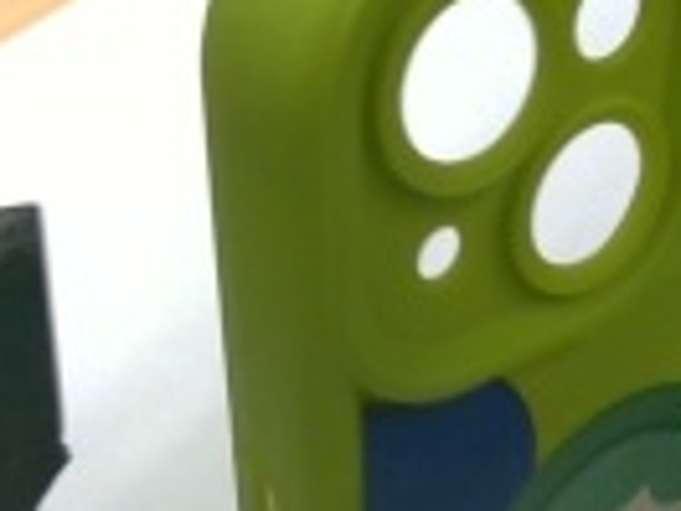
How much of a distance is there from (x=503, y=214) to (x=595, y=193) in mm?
261

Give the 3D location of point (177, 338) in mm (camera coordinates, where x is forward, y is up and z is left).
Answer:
(313, -22, 44)

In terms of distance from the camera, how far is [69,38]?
435mm

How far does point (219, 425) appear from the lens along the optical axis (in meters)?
0.290

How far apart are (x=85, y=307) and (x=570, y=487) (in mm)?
236

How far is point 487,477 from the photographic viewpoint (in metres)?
0.099

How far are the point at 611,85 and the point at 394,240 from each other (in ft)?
0.074

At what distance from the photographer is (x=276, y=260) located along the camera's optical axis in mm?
78

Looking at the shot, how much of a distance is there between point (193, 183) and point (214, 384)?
0.088 m

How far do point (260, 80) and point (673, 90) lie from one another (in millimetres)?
37

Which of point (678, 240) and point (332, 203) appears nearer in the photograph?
point (332, 203)

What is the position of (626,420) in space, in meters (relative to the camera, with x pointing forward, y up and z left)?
(0.108, -0.016, -0.028)

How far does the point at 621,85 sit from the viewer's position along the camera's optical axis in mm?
89

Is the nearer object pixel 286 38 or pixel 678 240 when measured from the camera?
pixel 286 38

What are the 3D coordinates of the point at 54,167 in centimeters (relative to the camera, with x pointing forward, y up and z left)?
(37.4, 2.9, 9.4)

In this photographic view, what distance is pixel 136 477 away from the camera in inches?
10.99

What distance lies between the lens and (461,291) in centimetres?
8.7

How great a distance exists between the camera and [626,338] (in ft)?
0.336

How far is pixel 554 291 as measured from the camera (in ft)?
0.306
